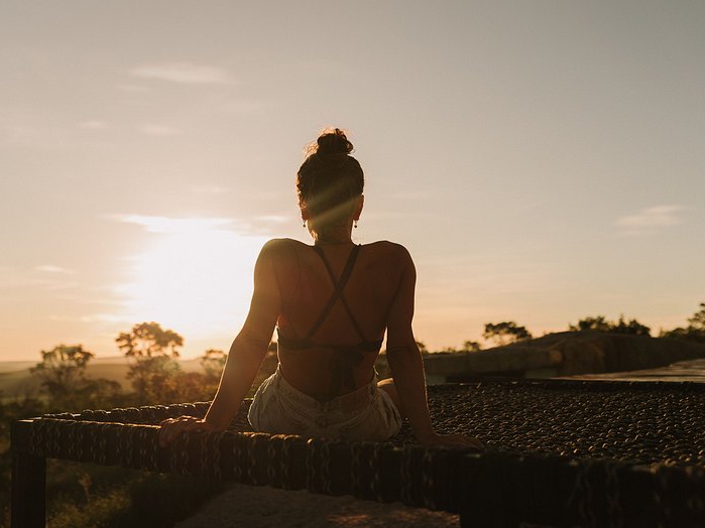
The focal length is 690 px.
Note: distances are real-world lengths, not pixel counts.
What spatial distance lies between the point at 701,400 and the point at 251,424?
3730 mm

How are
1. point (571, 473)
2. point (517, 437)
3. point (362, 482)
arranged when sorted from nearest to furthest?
point (571, 473), point (362, 482), point (517, 437)

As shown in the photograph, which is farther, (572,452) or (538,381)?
(538,381)

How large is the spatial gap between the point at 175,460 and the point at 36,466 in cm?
119

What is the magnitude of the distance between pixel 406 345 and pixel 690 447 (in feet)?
4.65

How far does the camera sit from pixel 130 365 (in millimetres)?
27392

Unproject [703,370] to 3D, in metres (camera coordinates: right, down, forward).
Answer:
(4.87, 1.48, 9.70)

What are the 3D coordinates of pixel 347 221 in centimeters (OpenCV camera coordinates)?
(-2, -19, 298)

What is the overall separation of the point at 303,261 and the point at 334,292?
0.61ft

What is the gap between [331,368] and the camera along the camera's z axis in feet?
9.92

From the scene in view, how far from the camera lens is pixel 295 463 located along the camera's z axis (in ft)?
7.56

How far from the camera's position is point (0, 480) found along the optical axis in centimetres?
1902

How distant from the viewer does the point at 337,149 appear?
9.71ft

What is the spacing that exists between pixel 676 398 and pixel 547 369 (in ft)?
14.6

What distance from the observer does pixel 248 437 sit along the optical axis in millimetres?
2431

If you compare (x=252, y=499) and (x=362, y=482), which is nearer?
(x=362, y=482)

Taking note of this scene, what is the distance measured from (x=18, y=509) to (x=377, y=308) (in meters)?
2.00

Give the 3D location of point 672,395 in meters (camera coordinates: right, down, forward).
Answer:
(2.67, 1.10, 5.84)

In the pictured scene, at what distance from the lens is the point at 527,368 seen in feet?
31.5

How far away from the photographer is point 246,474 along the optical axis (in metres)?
2.42

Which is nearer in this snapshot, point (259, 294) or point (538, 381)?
point (259, 294)

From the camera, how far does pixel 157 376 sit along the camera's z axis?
855 inches

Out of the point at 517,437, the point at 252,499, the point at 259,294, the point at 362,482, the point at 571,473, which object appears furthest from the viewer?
the point at 252,499
